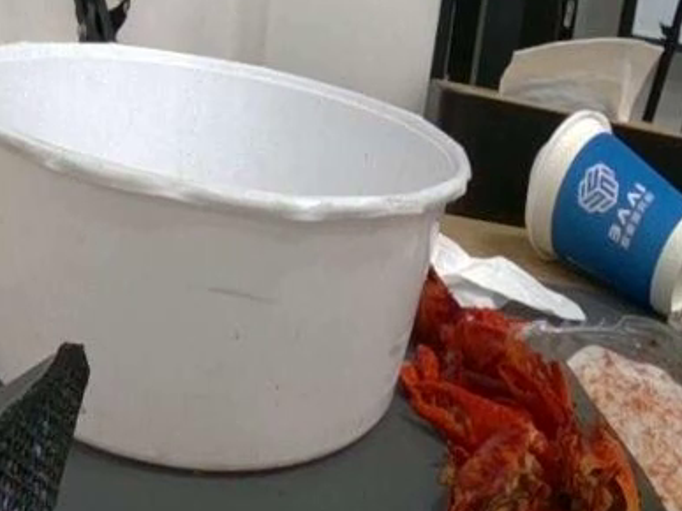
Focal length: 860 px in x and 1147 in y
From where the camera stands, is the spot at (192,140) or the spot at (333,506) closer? the spot at (333,506)
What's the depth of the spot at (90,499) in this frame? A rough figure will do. approx. 30 cm
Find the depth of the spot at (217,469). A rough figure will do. approx. 33 cm
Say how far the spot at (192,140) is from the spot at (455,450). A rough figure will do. approx. 20 cm
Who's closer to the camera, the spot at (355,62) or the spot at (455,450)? the spot at (455,450)
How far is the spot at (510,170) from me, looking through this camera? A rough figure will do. approx. 70 cm
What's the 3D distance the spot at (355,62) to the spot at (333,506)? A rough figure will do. approx. 49 cm
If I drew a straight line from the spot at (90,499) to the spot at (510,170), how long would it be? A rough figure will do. approx. 47 cm
